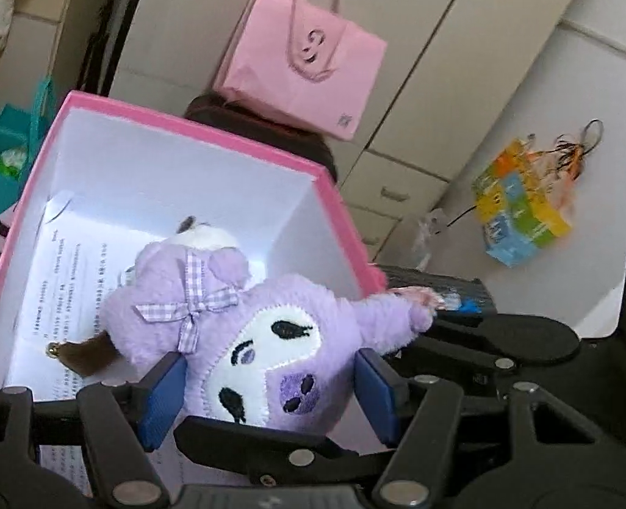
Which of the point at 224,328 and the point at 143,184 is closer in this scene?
the point at 224,328

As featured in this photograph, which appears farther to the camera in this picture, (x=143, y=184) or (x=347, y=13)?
(x=347, y=13)

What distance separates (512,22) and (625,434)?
1.231 meters

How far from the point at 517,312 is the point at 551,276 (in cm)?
12.8

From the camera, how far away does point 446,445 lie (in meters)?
0.075

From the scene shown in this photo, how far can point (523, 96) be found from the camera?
1194mm

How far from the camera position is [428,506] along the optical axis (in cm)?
5.8

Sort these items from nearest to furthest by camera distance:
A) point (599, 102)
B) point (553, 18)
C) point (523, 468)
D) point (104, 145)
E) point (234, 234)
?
point (523, 468)
point (104, 145)
point (234, 234)
point (599, 102)
point (553, 18)

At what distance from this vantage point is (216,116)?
0.900 metres

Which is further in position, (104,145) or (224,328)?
(104,145)

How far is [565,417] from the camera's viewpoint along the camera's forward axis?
8.0 cm

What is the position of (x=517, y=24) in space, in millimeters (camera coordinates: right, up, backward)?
(575, 623, -1043)

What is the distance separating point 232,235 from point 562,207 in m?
0.890

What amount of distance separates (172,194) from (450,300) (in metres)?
0.341

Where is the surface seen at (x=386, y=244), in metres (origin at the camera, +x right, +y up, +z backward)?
(0.244, 0.034, -1.498)

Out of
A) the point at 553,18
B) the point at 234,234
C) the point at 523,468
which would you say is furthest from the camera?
the point at 553,18

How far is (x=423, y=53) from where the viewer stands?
3.494ft

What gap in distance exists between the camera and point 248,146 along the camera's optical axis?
327 mm

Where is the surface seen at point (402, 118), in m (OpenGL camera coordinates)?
(0.250, 0.368, -1.191)

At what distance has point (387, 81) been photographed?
43.35 inches

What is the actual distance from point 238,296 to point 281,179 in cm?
21.1

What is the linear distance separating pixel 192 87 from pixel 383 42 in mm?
455

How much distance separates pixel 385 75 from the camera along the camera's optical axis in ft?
3.568
